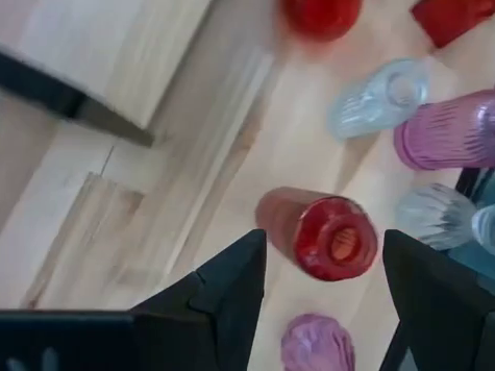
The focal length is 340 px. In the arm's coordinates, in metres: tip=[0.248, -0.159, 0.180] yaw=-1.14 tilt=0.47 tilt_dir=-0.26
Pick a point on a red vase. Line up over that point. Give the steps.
Red vase: at (318, 235)
Spot straight below the gripper: (243, 209)
Error right in the image ≈ 0.023 m
Error up in the image ≈ -0.007 m
Image right, in the arm's axes = (cos(yaw), sin(yaw)) = (cos(-1.14), sin(-1.14)) = (0.418, -0.909)
Image up, in the arm's axes = (-sin(yaw), cos(yaw)) = (0.909, 0.418)
Move = error right × image right + error up × image up = 0.023 × (0.418, -0.909) + (-0.007) × (0.909, 0.418) = (0.003, -0.024) m
New position = tip + move = (0.248, -0.159) + (0.003, -0.024) = (0.251, -0.183) m
Length of the move = √(0.003² + (-0.024)²) = 0.024 m
Lined up to begin with (within 0.02 m)? 0.024 ≥ 0.02, so no
